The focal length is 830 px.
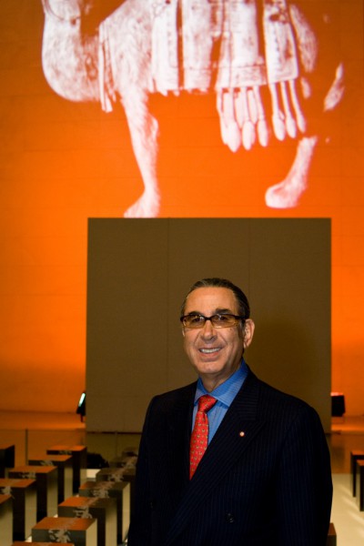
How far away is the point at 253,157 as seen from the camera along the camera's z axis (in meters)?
17.7

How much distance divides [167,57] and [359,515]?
1243 cm

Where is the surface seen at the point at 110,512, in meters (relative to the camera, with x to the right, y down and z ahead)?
(-0.53, 1.77, 6.14)

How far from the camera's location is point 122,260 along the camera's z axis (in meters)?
12.6

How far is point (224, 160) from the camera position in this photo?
58.1 ft

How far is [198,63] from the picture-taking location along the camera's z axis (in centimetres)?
1783

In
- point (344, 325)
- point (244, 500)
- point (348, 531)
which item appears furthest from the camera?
point (344, 325)

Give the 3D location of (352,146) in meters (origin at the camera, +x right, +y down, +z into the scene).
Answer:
(3.59, -2.65, 17.48)

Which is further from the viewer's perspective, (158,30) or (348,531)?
(158,30)

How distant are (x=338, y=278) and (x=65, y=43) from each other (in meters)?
7.89

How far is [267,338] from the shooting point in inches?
477

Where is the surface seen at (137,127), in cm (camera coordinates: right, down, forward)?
(-96, -314, 1798)

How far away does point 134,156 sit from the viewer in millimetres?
17938

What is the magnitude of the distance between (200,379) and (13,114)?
53.5 ft

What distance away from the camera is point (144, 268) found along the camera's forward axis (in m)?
12.5

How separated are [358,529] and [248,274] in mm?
5512

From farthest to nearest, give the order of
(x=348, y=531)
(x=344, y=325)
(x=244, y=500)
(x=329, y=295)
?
1. (x=344, y=325)
2. (x=329, y=295)
3. (x=348, y=531)
4. (x=244, y=500)

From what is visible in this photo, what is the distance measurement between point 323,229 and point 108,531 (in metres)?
7.24

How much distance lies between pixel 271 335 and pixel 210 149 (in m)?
6.70

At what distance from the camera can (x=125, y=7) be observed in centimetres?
1808

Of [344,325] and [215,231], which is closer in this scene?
[215,231]

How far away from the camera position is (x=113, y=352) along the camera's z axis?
1262cm

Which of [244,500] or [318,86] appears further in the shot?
[318,86]
